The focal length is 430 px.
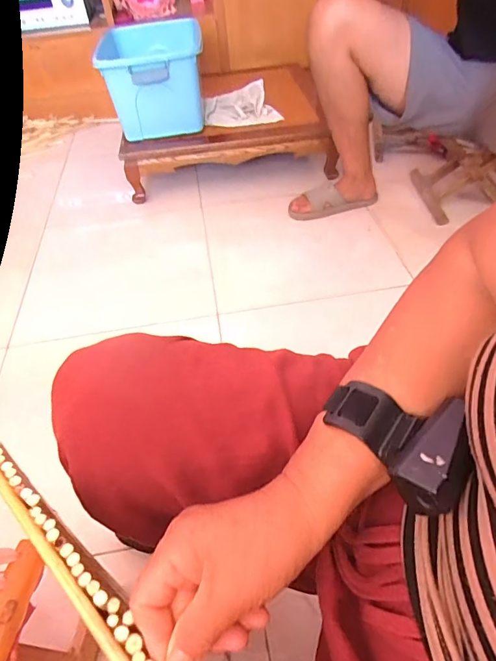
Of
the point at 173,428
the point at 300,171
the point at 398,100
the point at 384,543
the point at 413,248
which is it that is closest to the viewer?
the point at 384,543

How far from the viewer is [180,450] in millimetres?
319

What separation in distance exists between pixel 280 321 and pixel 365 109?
61.8 cm

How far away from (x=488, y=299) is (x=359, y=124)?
1077 millimetres

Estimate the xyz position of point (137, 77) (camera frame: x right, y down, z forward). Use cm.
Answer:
(-30.9, -70.7, 120.6)

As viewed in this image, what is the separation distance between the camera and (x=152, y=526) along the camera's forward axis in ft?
1.228

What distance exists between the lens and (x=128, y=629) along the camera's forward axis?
0.796ft

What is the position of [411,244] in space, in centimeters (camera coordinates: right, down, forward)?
(47.3, -24.9, 125.0)

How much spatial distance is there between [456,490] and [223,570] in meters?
0.131

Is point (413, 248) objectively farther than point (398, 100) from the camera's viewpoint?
Yes

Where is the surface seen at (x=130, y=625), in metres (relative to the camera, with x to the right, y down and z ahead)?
(-0.067, 0.167, 0.244)

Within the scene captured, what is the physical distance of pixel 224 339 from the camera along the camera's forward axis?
1046 millimetres

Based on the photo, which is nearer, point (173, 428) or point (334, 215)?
point (173, 428)

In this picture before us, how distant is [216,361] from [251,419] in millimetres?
52

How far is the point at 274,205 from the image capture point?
4.485 feet

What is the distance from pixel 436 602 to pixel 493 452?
106 millimetres

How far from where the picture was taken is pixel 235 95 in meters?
1.452

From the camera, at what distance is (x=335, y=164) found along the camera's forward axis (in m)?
1.417

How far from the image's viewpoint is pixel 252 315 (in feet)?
3.425

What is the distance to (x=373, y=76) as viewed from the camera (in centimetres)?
107.3

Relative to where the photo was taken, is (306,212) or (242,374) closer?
(242,374)

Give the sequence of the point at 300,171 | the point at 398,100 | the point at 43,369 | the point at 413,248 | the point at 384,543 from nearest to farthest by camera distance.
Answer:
the point at 384,543 < the point at 43,369 < the point at 398,100 < the point at 413,248 < the point at 300,171

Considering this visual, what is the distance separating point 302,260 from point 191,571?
1.018 meters
